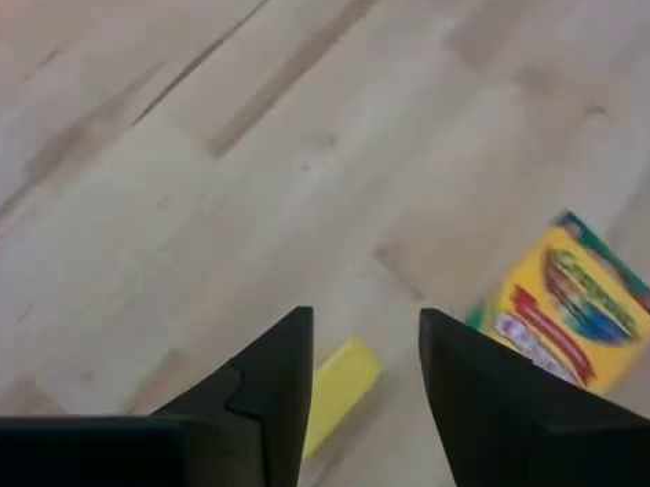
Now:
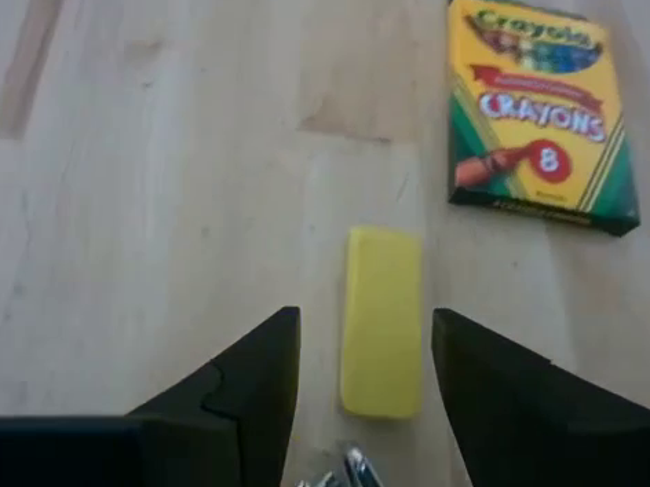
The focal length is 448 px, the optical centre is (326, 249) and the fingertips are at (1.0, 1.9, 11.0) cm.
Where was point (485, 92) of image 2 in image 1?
[509, 312]
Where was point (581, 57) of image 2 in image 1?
[611, 334]
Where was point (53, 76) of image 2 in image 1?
[259, 130]
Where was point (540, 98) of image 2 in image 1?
[547, 342]
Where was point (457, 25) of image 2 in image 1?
[535, 251]
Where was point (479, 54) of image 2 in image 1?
[531, 283]
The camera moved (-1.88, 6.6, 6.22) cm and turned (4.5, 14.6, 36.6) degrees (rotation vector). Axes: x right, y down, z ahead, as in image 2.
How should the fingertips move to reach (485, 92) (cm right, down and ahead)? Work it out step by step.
Same point in image 1: (509, 312)
Lens distortion: small
Without the rotation = (509, 312) rotated by (-4.5, -14.6, -36.6) degrees = (405, 260)
Parallax in y = 260 - 92 = 168 px
Pixels from centre = 260 - 249 = 11 px
Depth = (focal length * move down - pixels from centre * move ahead) / parallax = (448 * 6.6 - 11 * 6.22) / 168 = (2956.8 - 68.42) / 168 = 2888.38 / 168 = 17.2 cm
Right of the camera = (x - centre x) * depth / focal length = (485 - 326) * 17.2 / 448 = 6.1 cm
Down from the camera = (y - centre y) * depth / focal length = (92 - 249) * 17.2 / 448 = -6.0 cm
From the fingertips = (right, down, depth) - fingertips = (6.1, -6.0, 17.2) - (1.0, 1.9, 11.0) = (5.1, -7.9, 6.2) cm
If I closed now, would that point be between the fingertips? no
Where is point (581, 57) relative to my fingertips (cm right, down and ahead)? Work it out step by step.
Same point in image 1: (611, 334)
Lens distortion: small
Without the rotation = (611, 334) rotated by (-4.5, -14.6, -36.6) degrees = (482, 223)
Parallax in y = 223 - 57 = 166 px
Pixels from centre = 223 - 249 = -26 px
Depth = (focal length * move down - pixels from centre * move ahead) / parallax = (448 * 6.6 - (-26) * 6.22) / 166 = (2956.8 - (-161.72)) / 166 = 3118.52 / 166 = 18.8 cm
Right of the camera ~ 10.9 cm
Down from the camera ~ -8.2 cm
From the fingertips = (right, down, depth) - fingertips = (10.9, -8.2, 18.8) - (1.0, 1.9, 11.0) = (9.9, -10.1, 7.8) cm
If I closed now, would that point be between the fingertips? no
